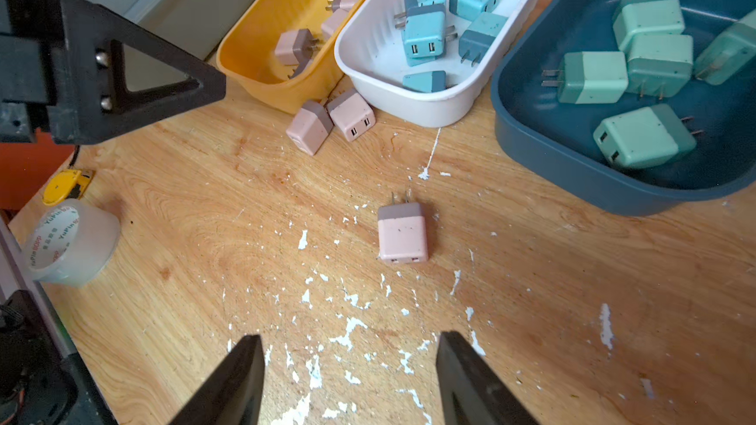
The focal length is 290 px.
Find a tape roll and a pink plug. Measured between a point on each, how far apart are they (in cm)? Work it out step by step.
Tape roll: pixel (69, 249), depth: about 34.2 cm
Pink plug: pixel (401, 222), depth: about 25.9 cm
Gap across the image: about 37.4 cm
Depth gap = 34.2 - 25.9 = 8.3 cm
Distance = sqrt(gap across the image^2 + depth gap^2) = sqrt(37.4^2 + 8.3^2) = 38.3 cm
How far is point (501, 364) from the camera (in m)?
0.218
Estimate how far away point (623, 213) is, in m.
0.225
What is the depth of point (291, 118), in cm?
39.1
